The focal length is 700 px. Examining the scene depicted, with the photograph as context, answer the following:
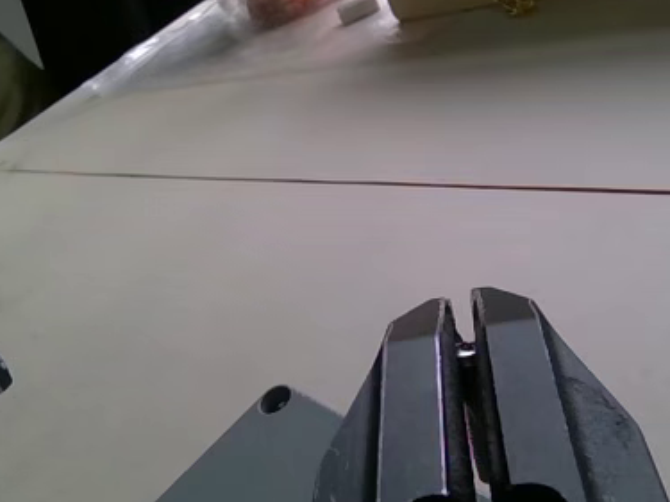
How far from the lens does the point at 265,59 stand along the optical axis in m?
0.538

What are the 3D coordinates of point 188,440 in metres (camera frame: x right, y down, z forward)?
(-0.049, 0.065, 0.243)

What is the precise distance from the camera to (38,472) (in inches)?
10.51

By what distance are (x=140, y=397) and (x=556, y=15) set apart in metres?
0.283

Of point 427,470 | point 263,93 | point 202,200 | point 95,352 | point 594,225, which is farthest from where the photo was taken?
point 263,93

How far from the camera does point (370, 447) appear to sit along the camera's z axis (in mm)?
71

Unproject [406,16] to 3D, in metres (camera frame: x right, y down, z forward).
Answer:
(0.047, -0.153, 0.460)

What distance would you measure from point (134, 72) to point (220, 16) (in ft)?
0.316

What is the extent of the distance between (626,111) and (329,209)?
0.442 feet

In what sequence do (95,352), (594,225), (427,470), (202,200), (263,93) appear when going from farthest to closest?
1. (263,93)
2. (202,200)
3. (95,352)
4. (594,225)
5. (427,470)

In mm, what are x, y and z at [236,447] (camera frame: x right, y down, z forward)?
(-20, 41, 149)

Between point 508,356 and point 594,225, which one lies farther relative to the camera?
point 594,225

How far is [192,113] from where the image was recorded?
0.515 m

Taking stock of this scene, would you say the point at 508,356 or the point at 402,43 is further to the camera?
the point at 402,43

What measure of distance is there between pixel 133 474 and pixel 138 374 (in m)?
0.052

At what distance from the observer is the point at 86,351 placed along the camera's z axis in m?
0.320

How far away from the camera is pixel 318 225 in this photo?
315 mm

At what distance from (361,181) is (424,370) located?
25.5 cm

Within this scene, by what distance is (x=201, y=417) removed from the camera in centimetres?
24.9

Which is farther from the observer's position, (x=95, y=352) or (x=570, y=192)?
(x=95, y=352)

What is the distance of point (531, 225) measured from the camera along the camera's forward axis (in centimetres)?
24.9

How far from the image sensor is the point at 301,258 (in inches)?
11.82
